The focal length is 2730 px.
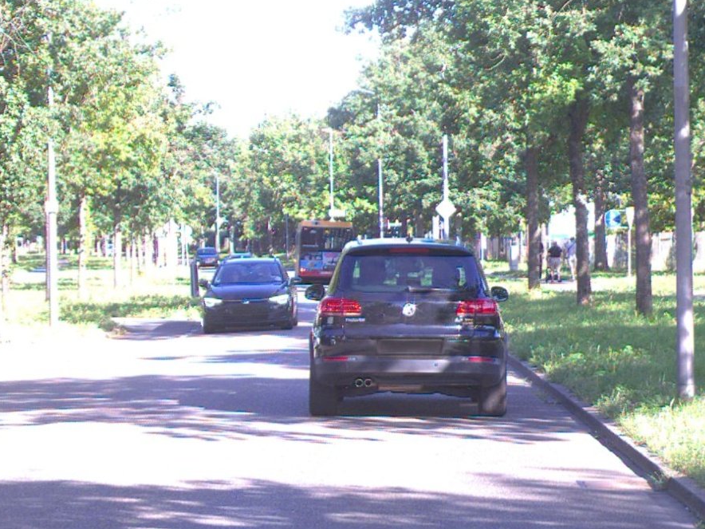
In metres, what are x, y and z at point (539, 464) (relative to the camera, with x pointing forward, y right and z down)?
(18.91, 1.30, 1.38)

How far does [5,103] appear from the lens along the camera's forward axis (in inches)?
2380

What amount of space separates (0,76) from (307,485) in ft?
112

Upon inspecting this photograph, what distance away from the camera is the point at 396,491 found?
16818 millimetres

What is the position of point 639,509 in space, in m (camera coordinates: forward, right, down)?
(15.72, 1.65, 1.41)

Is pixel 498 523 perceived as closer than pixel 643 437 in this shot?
Yes

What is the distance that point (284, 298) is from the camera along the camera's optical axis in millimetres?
54109

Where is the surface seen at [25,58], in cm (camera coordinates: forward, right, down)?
(5138, -611, -382)

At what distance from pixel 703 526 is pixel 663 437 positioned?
526cm

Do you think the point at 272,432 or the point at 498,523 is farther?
the point at 272,432

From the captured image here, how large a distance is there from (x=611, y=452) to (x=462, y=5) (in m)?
36.6

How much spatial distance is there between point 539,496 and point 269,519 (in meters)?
2.16

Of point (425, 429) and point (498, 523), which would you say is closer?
point (498, 523)

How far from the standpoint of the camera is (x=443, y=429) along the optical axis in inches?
879

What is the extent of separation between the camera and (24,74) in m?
49.0

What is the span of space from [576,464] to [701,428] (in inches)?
38.0

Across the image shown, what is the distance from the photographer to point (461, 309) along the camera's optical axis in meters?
24.3

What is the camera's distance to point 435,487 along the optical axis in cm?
1734

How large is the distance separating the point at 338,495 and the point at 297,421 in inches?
257

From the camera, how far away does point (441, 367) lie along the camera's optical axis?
24282 millimetres

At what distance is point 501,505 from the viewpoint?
633 inches
